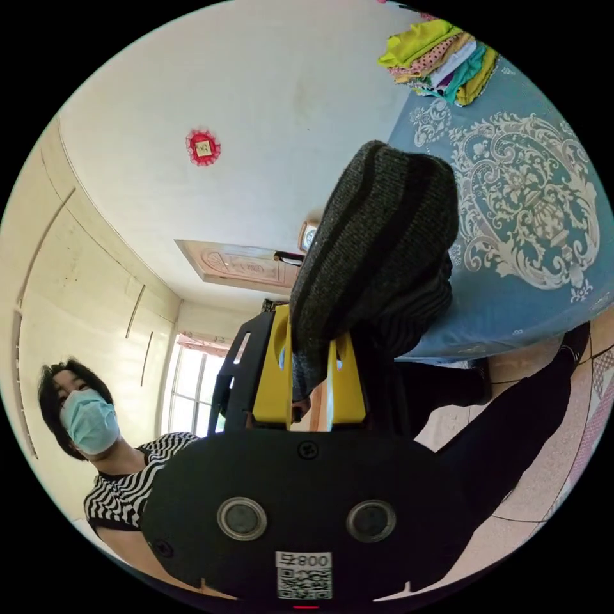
Of the surface at 196,203 and the surface at 161,408, which one is farther from the camera? -> surface at 161,408
Depth to the surface at 305,212, please. [meters] -> 1.31
What is the distance between the camera and the surface at 237,316 (meters)? -> 3.79
